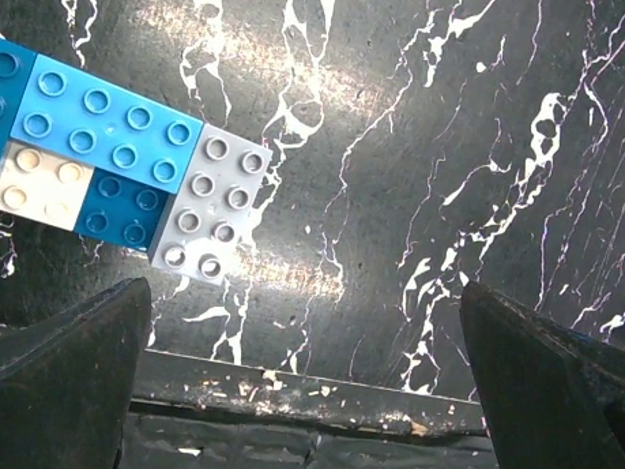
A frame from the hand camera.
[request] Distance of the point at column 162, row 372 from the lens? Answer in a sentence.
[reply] It's about 11.0 in away.
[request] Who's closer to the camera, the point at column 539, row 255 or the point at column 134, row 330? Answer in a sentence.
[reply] That would be the point at column 134, row 330.
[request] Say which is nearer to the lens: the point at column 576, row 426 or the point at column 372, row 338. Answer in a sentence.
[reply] It's the point at column 576, row 426.
